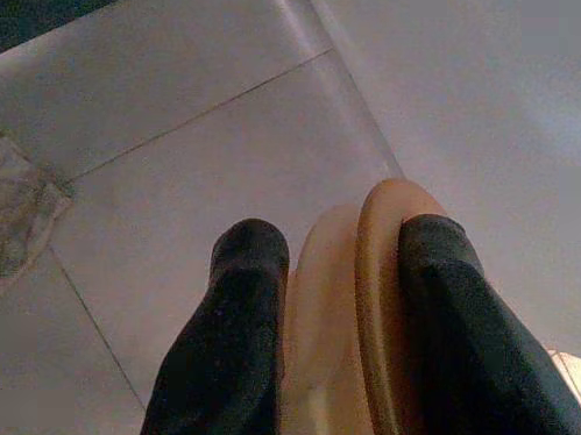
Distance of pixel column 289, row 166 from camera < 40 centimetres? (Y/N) N
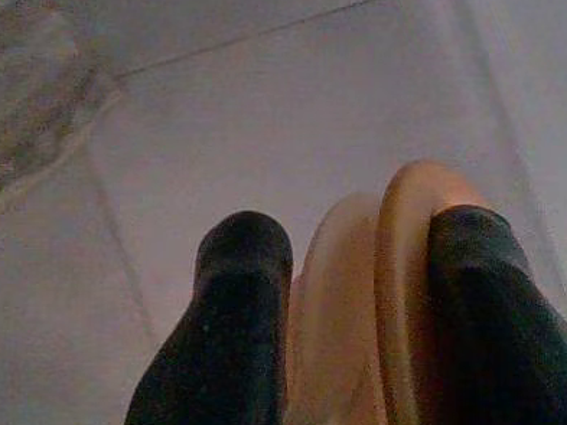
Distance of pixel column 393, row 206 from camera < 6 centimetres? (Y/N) N
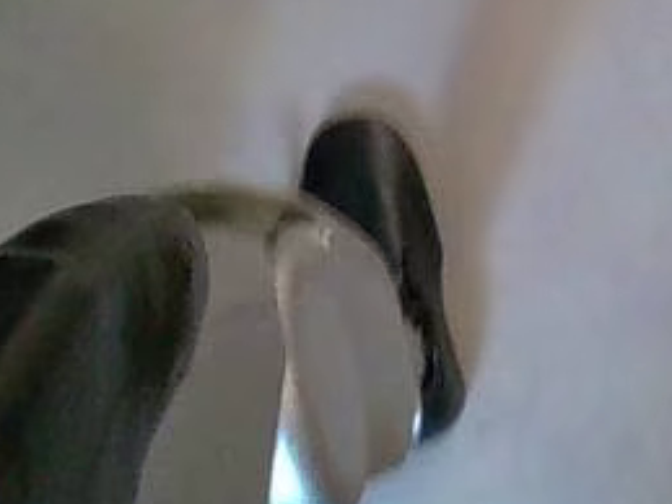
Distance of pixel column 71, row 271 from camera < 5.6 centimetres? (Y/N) N
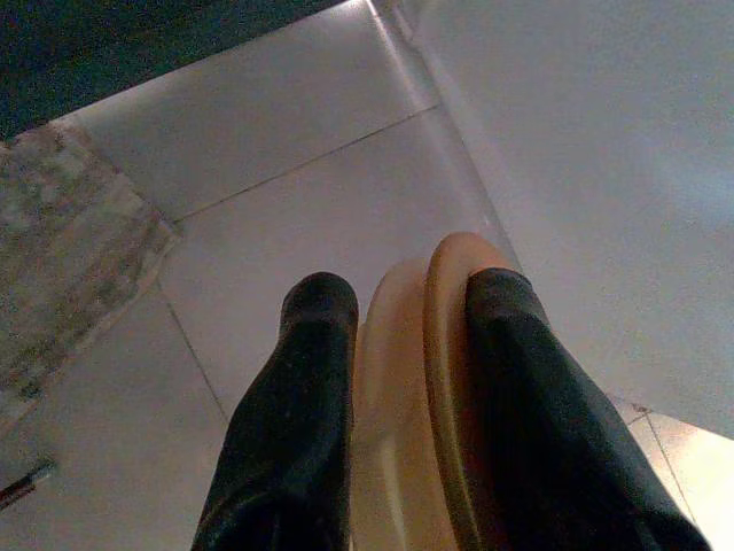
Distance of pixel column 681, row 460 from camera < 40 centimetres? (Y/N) N
